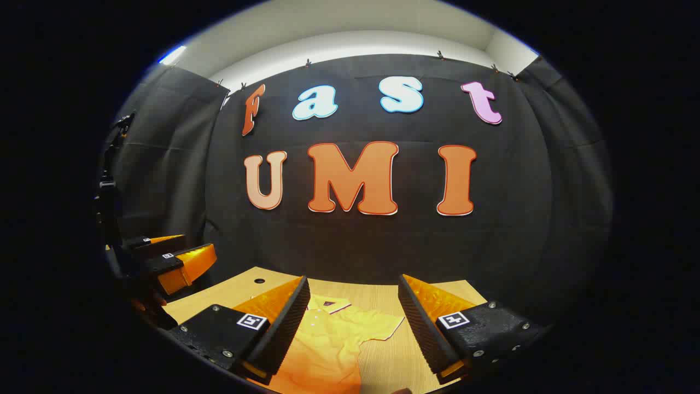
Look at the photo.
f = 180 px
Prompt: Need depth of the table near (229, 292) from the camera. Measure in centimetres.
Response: 48.9cm

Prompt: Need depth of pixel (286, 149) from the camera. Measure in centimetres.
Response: 69.6cm

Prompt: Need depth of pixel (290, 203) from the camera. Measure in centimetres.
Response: 71.5cm

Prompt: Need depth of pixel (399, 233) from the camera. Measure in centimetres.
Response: 63.5cm

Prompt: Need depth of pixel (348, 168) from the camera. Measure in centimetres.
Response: 64.2cm

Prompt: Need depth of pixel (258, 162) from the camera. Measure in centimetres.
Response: 72.3cm

